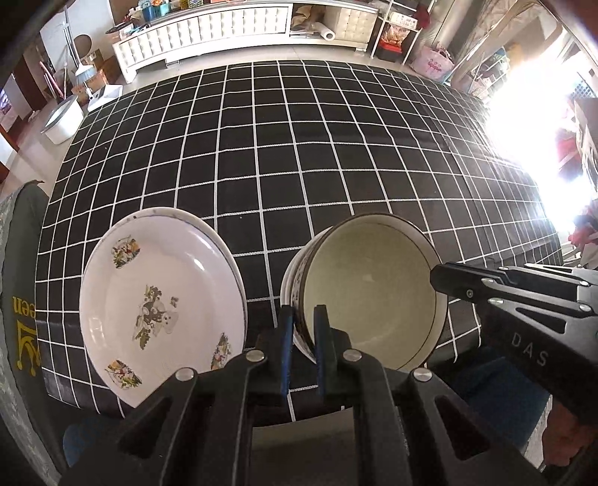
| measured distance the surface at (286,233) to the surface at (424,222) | 6 inches |
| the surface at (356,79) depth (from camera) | 13 inches |
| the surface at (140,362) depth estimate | 6 inches |
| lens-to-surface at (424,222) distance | 9 inches |
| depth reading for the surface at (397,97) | 13 inches |
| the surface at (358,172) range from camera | 10 inches |
